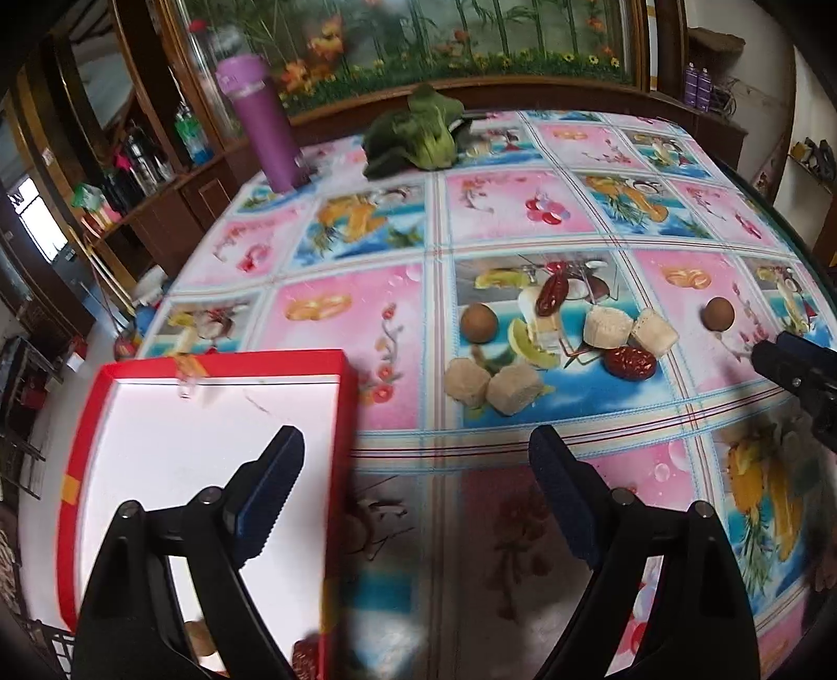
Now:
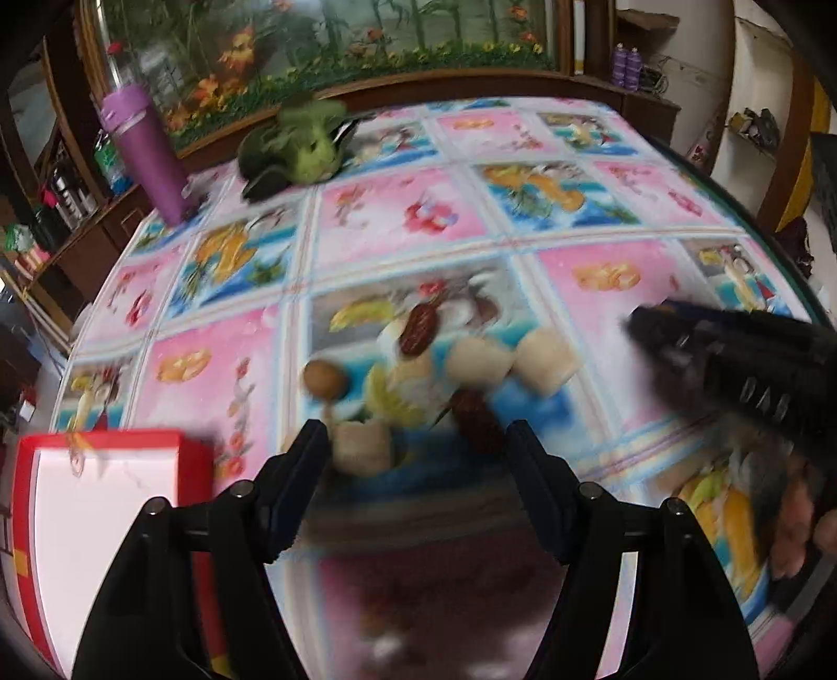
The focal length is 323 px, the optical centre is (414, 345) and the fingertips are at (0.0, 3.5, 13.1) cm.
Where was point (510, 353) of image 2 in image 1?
[633, 322]
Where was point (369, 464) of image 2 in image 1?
[527, 394]
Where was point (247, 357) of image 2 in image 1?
[393, 303]
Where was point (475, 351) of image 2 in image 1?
[613, 317]
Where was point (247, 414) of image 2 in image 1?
[395, 349]
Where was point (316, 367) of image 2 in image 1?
[477, 316]
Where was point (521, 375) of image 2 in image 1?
[637, 339]
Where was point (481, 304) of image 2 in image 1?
[593, 284]
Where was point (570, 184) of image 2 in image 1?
[656, 198]
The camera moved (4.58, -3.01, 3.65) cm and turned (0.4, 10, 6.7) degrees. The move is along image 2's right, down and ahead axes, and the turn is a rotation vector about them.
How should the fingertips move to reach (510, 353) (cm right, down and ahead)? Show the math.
Match in image 1: (633, 322)
Lens distortion: too large to triangulate
Depth by eye ≈ 13.6 cm
Right of the camera ≈ 4.2 cm
Down from the camera ≈ 0.4 cm
From the fingertips = (right, down, depth) - fingertips = (4.2, 0.4, 13.6) - (0.0, 3.5, 13.1) = (4.2, -3.1, 0.5) cm
Between the fingers? no
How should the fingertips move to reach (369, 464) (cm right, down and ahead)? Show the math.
Match in image 1: (527, 394)
Lens distortion: too large to triangulate
Depth by eye ≈ 12.5 cm
Right of the camera ≈ -1.9 cm
Down from the camera ≈ 4.9 cm
From the fingertips = (right, down, depth) - fingertips = (-1.9, 4.9, 12.5) - (0.0, 3.5, 13.1) = (-1.9, 1.4, -0.6) cm
Between the fingers? maybe
